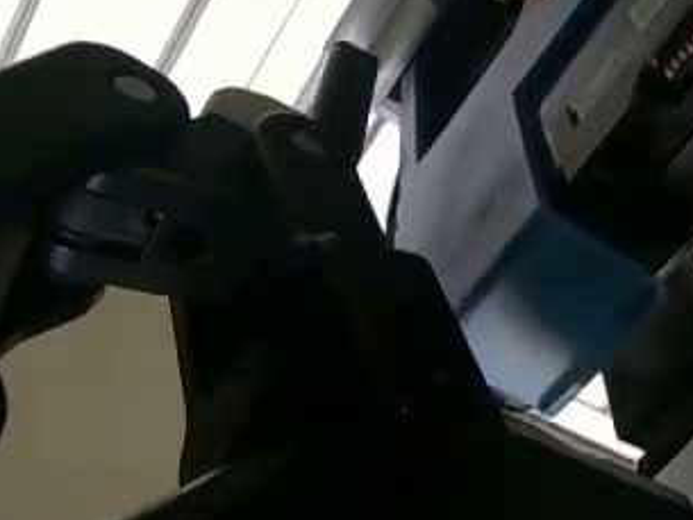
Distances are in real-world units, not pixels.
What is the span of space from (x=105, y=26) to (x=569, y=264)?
0.193 meters

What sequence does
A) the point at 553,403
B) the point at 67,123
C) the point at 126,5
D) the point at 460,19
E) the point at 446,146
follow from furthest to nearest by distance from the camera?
the point at 126,5, the point at 460,19, the point at 446,146, the point at 553,403, the point at 67,123

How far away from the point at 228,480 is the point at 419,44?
15.9 cm

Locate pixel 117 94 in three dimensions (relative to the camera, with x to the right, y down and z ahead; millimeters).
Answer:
(-25, -18, 101)

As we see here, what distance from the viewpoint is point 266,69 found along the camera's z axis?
0.880 ft

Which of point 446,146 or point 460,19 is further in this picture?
point 460,19

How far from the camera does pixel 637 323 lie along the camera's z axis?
0.385 ft

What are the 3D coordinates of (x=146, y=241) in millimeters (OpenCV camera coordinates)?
(-21, -2, 99)

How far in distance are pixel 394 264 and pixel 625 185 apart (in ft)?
0.115

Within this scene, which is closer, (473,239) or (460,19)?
(473,239)

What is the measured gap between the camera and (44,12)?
0.264 metres

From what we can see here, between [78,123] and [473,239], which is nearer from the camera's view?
[78,123]

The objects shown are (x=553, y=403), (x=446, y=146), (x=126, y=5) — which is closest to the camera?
(x=553, y=403)

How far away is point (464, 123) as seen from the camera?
15.5 cm

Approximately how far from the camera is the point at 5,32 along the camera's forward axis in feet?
0.878

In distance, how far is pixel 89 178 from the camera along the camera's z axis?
9.4 cm

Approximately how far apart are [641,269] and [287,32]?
172 millimetres

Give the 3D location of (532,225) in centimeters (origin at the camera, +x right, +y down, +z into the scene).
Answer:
(2.4, -0.4, 11.2)

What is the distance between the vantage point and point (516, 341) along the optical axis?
4.73 inches

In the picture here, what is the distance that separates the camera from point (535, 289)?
11.5 cm

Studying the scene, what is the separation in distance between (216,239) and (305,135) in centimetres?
2.1

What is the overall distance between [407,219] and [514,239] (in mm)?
47

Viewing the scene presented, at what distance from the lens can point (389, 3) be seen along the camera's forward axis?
0.251 meters
